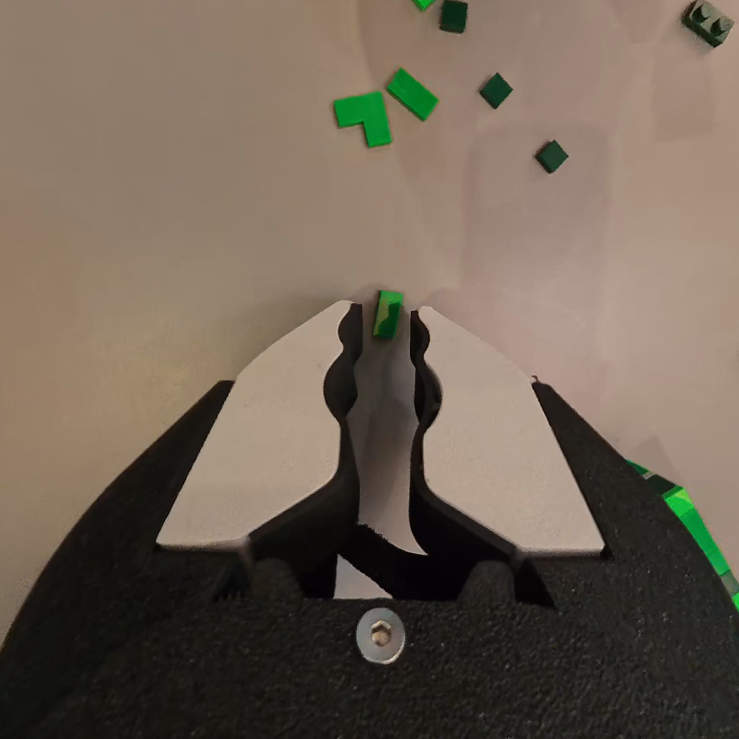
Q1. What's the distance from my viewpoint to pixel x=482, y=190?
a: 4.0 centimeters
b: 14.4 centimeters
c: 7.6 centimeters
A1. b

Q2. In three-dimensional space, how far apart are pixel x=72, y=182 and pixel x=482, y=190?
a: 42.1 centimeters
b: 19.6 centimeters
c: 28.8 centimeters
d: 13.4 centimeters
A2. d

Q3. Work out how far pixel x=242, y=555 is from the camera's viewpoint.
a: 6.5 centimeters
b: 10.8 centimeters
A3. a

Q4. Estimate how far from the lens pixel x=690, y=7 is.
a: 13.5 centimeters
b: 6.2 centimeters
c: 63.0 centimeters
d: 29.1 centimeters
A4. a

